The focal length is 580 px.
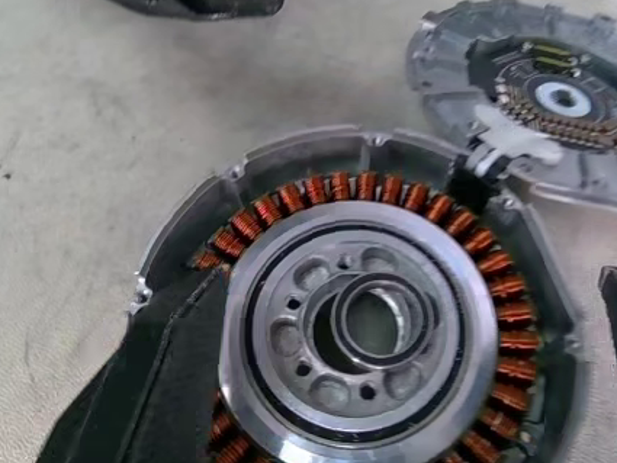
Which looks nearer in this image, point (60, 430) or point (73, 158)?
point (60, 430)

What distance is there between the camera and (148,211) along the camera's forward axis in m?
0.160

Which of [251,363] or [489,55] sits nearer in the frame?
[251,363]

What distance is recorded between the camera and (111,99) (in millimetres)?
178

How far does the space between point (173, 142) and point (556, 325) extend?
0.377 ft

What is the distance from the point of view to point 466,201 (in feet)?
0.431

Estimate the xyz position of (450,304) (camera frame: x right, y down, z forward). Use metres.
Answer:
(0.029, 0.015, 0.117)

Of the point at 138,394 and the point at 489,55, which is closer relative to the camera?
the point at 138,394

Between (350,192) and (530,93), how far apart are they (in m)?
0.062

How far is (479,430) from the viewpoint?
0.359 ft

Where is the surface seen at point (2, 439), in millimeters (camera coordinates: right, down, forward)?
(-69, 47, 137)

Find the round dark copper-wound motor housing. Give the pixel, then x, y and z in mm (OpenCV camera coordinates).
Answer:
(362,334), at (11, 21, 118)

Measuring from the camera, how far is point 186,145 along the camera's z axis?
169 millimetres

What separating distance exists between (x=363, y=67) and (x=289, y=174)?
6.2 cm

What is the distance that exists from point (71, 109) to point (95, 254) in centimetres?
5.1

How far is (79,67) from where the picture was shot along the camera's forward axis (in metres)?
0.185

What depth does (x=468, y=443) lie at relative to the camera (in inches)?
4.20

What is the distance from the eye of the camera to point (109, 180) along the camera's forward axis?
165 millimetres
